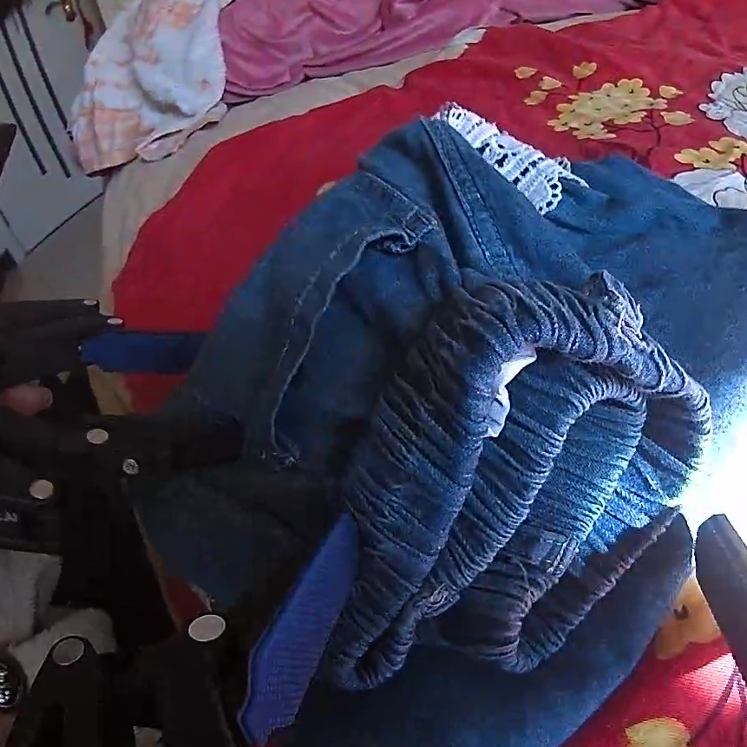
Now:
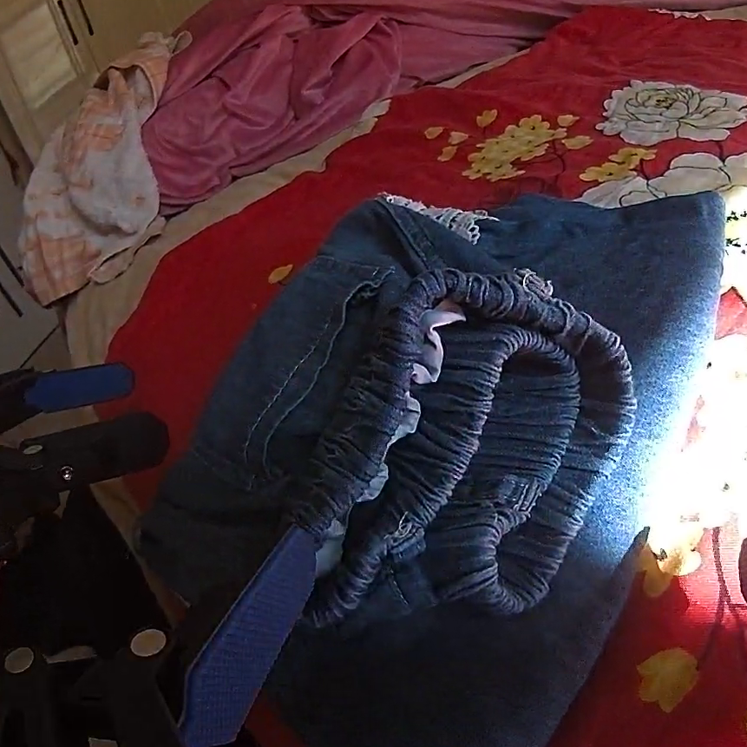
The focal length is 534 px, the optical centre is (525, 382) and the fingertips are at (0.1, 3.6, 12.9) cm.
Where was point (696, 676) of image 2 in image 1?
out of view
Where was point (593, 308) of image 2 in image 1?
[674, 323]
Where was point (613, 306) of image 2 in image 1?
[696, 321]
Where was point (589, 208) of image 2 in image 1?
[686, 198]
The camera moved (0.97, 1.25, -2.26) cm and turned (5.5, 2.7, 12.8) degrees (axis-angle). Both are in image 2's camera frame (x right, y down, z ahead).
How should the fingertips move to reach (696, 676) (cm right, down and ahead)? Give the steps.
Match in image 1: out of view, so can't triangulate
Estimated depth ~ 11.7 cm
Right of the camera ~ 4.4 cm
Down from the camera ~ 7.5 cm
From the fingertips = (right, down, depth) - fingertips = (4.4, 7.5, 11.7) - (0.1, 3.6, 12.9) = (4.3, 3.9, -1.2) cm
Between the fingers? no
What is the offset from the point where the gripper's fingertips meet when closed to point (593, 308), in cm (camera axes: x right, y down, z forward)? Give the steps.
Match in image 1: (674, 323)
Lens distortion: small
Without the rotation = (674, 323) rotated by (-5.5, -2.7, -12.8) degrees = (636, 346)
Disparity in x = 636 - 593 = 43 px
Pixels from centre = 636 - 525 = 111 px
Depth = (focal length * move right - pixels from centre * move ahead) / disparity = (534 * 0.97 - 111 * (-2.26)) / 43 = (517.98 - (-250.86)) / 43 = 768.84 / 43 = 17.9 cm
Right of the camera = (x - centre x) * depth / focal length = (593 - 525) * 17.9 / 534 = 2.3 cm
Down from the camera = (y - centre y) * depth / focal length = (308 - 382) * 17.9 / 534 = -2.5 cm
From the fingertips = (right, down, depth) - fingertips = (2.3, -2.5, 17.9) - (0.1, 3.6, 12.9) = (2.2, -6.1, 5.0) cm
Between the fingers? no
